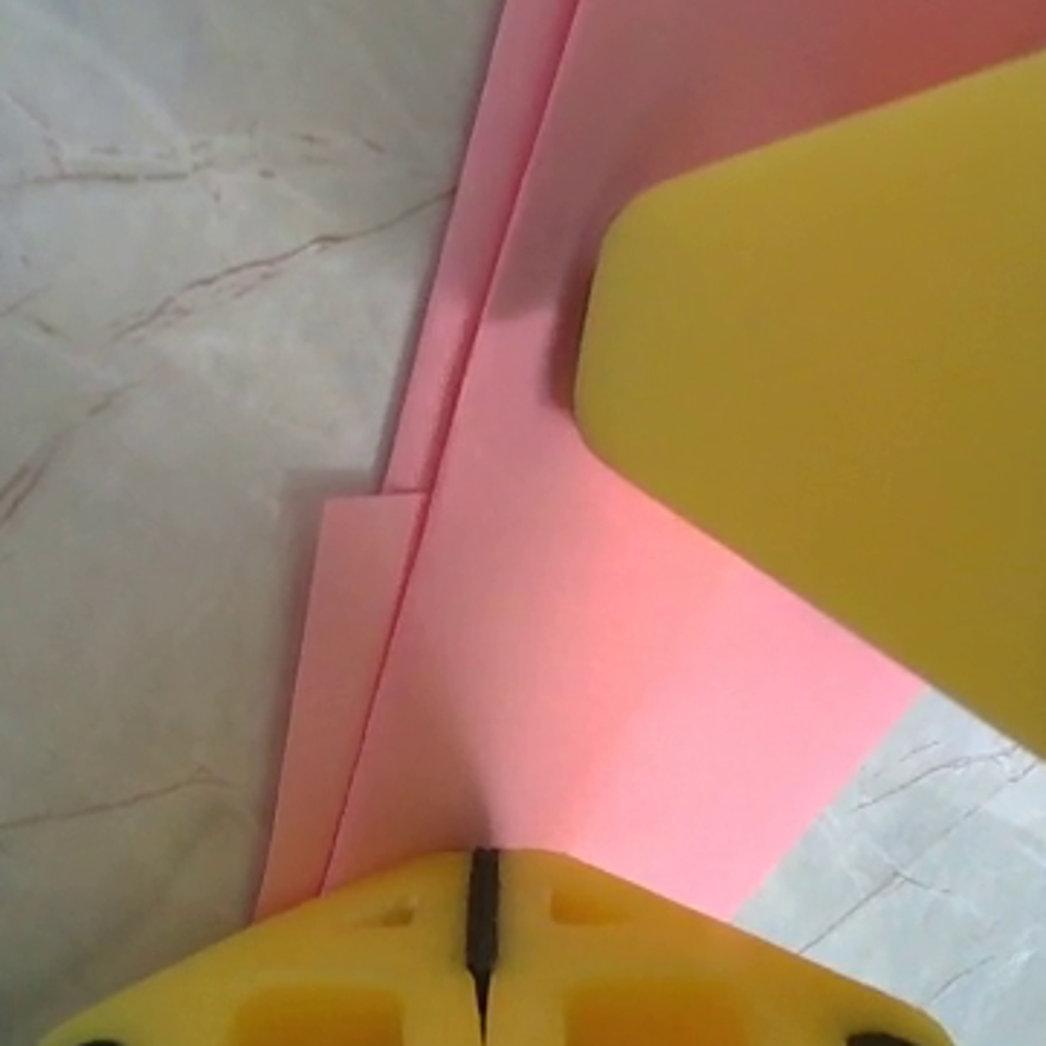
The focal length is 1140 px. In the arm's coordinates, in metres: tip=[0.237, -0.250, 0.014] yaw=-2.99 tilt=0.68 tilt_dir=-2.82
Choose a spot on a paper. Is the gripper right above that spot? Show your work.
Paper: pixel (607, 696)
Where the gripper would land: (465, 902)
Gap right in the image ≈ 0.015 m
Gap up in the image ≈ 0.014 m
Image right, in the arm's axes = (cos(yaw), sin(yaw)) = (cos(-2.99), sin(-2.99)) = (-0.989, -0.151)
Image up, in the arm's axes = (-sin(yaw), cos(yaw)) = (0.151, -0.989)
Move = gap right × image right + gap up × image up = 0.015 × (-0.989, -0.151) + 0.014 × (0.151, -0.989) = (-0.013, -0.016) m
Goal = tip + move = (0.237, -0.250) + (-0.013, -0.016) = (0.224, -0.266) m
Distance to move = √((-0.013)² + (-0.016)²) = 0.021 m
Lined up (within 0.02 m)? 0.021 ≥ 0.02, so no
